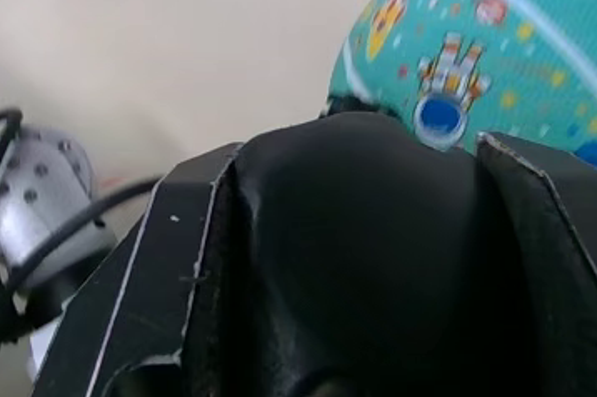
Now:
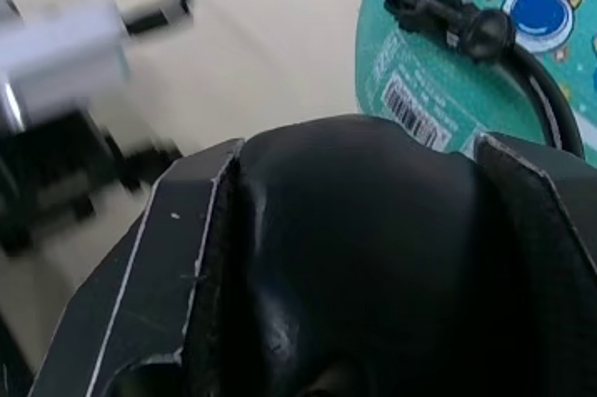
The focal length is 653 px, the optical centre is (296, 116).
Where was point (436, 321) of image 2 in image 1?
on the gripper
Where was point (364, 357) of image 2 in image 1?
on the gripper
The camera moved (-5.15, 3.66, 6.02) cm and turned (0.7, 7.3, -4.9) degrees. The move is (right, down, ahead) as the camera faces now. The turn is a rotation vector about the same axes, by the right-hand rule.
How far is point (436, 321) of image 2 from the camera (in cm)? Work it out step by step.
Match in image 1: it moves with the camera, so can't triangulate
Depth by eye ≈ 7.1 cm
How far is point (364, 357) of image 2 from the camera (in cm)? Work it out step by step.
Match in image 1: it moves with the camera, so can't triangulate
Depth by eye ≈ 6.8 cm
